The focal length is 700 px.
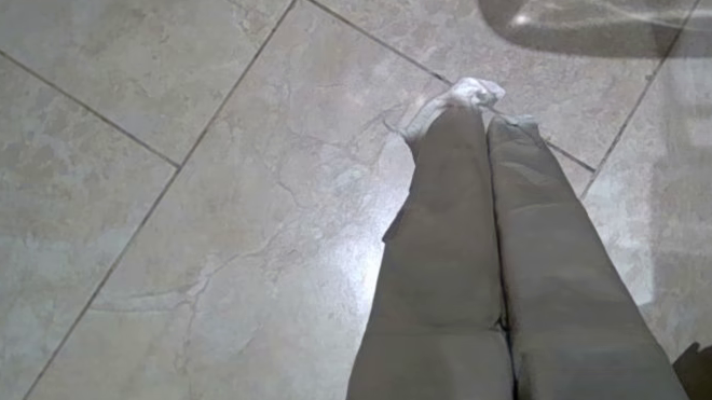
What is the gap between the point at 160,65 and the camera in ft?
2.255

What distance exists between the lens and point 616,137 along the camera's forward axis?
25.53 inches

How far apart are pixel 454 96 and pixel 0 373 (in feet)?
1.613

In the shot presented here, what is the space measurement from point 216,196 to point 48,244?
162 mm

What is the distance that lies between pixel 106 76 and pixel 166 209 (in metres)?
0.144

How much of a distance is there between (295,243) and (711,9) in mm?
467

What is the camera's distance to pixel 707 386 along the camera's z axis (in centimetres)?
61.6

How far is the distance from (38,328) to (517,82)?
0.504 m

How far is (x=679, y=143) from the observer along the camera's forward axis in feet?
2.108

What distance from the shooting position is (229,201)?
2.199ft

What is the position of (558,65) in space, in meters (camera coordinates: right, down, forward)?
(0.197, -0.131, 0.660)

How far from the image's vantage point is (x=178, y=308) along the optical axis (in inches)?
26.18

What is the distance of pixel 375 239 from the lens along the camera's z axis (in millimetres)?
659

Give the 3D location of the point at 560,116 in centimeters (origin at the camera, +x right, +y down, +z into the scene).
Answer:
(19.7, -8.0, 65.5)

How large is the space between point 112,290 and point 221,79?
0.726ft

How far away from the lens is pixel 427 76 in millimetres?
669

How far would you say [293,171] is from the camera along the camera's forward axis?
669 millimetres

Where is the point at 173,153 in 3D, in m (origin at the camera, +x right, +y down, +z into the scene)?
(-0.171, -0.045, 0.678)
